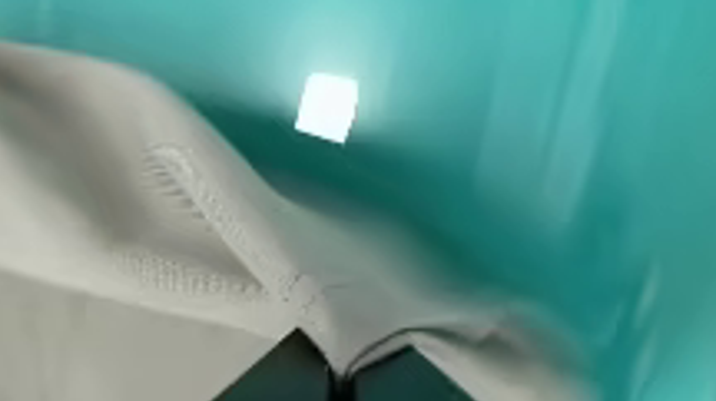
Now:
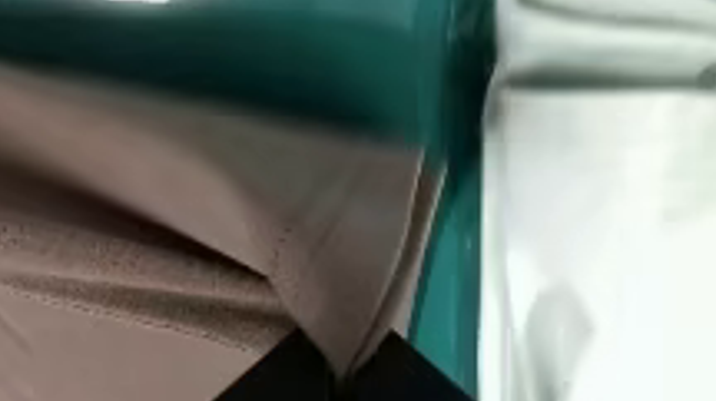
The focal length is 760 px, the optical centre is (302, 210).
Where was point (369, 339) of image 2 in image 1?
on the gripper
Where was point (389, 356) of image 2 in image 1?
on the gripper
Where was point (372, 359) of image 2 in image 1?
on the gripper
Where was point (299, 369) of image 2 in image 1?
on the gripper
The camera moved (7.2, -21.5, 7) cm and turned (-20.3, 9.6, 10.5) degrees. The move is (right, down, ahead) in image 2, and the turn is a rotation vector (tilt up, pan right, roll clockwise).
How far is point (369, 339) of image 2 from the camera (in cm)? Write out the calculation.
Same point in image 1: it moves with the camera, so can't triangulate
Depth by eye: about 14.3 cm
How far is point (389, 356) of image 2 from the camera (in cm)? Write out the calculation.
Same point in image 1: it moves with the camera, so can't triangulate
Depth by eye: about 13.5 cm
